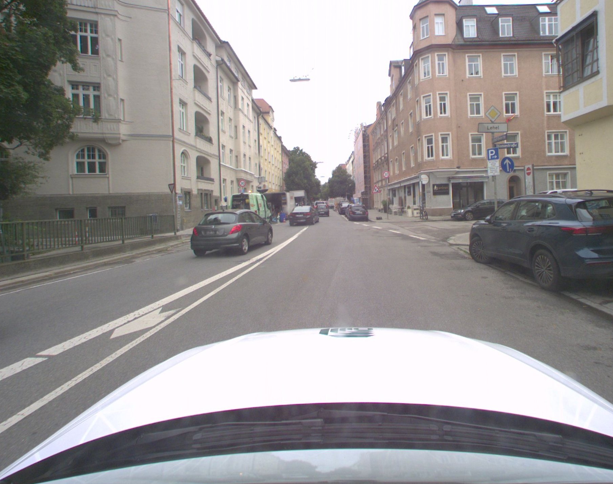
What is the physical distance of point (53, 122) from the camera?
11224mm

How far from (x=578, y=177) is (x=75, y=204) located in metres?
27.1

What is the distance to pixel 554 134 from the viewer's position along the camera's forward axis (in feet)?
81.2

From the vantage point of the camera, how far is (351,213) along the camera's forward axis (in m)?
28.1

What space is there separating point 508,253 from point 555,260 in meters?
1.42

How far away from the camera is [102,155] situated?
27614 mm

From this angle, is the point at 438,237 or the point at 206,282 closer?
the point at 206,282

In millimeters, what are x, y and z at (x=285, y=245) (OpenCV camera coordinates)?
(-739, 102, 12871)

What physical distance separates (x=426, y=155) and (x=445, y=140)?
2018 mm

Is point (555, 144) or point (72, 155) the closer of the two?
point (72, 155)

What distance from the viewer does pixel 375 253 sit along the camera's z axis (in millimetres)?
10116

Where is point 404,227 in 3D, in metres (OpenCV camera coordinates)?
(5.80, -0.83, 18.77)

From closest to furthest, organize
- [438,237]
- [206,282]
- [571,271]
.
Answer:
[571,271]
[206,282]
[438,237]

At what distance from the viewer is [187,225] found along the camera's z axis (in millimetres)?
26081

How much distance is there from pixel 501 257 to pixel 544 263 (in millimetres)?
1501

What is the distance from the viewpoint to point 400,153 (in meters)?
36.2

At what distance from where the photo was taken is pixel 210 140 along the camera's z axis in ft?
99.4

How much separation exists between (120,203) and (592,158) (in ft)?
83.9

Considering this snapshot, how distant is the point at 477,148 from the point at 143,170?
25.5 m

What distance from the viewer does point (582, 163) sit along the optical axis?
34.0ft

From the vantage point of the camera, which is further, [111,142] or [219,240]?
[111,142]

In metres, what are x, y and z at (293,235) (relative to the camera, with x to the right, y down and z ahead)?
(-0.61, -0.40, 17.38)

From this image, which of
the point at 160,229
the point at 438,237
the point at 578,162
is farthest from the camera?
the point at 160,229
